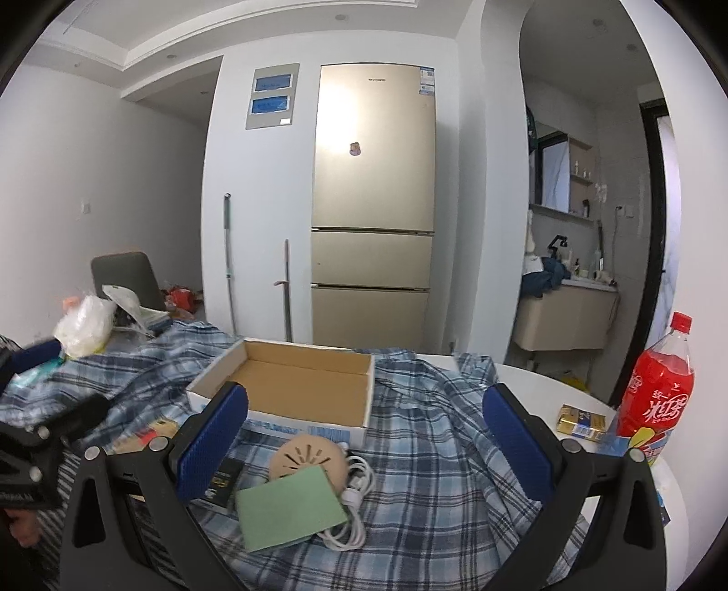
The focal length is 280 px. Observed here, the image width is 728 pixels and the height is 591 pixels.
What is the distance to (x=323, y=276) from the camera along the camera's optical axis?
1.208 m

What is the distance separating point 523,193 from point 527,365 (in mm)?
1235

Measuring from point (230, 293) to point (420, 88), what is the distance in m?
1.681

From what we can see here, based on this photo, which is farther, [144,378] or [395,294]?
[395,294]

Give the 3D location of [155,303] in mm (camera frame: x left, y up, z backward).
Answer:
(887, 3, -958)

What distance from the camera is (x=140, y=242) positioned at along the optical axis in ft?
7.386

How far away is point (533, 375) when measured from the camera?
473 mm

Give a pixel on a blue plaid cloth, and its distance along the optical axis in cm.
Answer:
[422,468], 27.1 cm

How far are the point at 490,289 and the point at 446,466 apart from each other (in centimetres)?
115.2

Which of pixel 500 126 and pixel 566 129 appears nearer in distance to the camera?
pixel 500 126

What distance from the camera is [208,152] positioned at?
4.974 ft

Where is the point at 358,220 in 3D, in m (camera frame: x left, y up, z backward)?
(0.018, 0.349, -1.134)

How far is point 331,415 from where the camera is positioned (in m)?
0.360

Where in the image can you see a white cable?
(354, 500)

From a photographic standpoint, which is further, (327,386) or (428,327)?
(428,327)

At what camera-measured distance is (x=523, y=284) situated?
1.260m

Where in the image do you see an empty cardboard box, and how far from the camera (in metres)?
(296, 387), 0.418 metres

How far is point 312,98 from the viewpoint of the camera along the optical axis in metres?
1.408

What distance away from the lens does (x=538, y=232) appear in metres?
1.542

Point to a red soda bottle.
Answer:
(654, 395)

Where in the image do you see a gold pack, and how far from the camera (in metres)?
(582,421), 0.286 metres

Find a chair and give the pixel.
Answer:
(125,277)

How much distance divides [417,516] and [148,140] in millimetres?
3572
